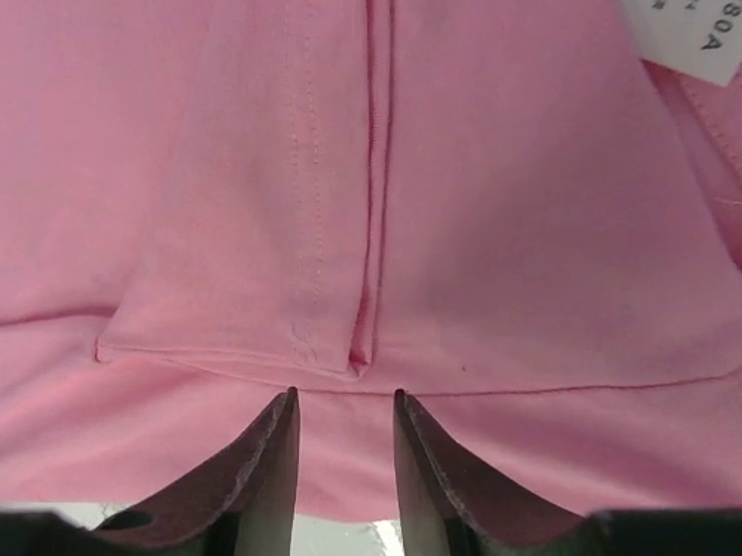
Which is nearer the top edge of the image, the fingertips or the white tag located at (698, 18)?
The white tag located at (698, 18)
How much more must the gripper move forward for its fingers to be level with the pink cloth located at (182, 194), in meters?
0.074 meters
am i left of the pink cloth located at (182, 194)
No
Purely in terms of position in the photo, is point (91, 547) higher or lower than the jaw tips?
Lower
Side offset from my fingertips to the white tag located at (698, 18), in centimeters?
7.0 centimeters to the right
